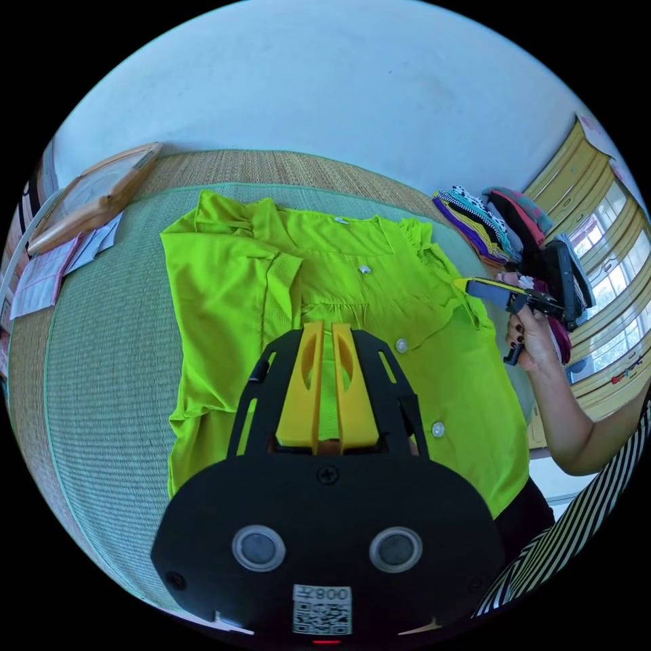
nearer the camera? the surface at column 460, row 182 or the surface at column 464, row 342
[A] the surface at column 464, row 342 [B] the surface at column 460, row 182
A
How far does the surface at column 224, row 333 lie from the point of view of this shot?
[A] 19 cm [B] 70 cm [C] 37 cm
A
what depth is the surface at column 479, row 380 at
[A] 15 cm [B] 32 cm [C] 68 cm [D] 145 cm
B
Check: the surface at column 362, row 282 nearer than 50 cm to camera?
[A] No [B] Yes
B
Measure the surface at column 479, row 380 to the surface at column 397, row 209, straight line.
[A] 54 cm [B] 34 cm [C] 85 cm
A
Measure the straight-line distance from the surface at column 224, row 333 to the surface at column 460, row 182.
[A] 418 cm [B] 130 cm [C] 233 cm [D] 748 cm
B
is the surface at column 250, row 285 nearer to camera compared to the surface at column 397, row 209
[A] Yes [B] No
A
